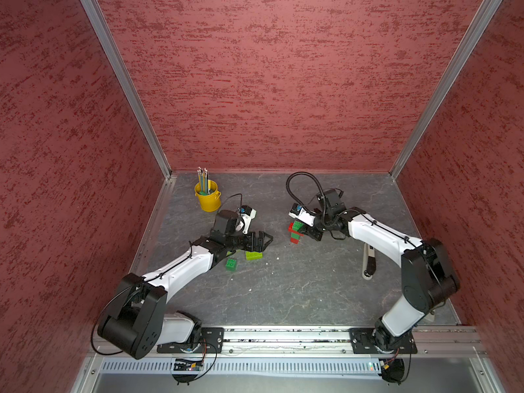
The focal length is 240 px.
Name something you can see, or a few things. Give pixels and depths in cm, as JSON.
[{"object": "pencils in cup", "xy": [203, 180], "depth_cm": 100.8}]
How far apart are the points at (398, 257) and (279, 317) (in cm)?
47.5
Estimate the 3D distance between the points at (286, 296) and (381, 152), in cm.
81.8
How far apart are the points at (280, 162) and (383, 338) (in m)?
0.832
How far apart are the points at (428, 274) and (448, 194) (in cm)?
58.3
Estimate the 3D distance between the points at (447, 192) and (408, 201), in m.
0.261
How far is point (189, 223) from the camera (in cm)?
104.0
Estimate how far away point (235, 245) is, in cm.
73.6
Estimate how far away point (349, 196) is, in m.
1.143
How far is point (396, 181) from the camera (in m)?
1.265
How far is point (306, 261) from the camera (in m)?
0.934
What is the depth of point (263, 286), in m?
0.868
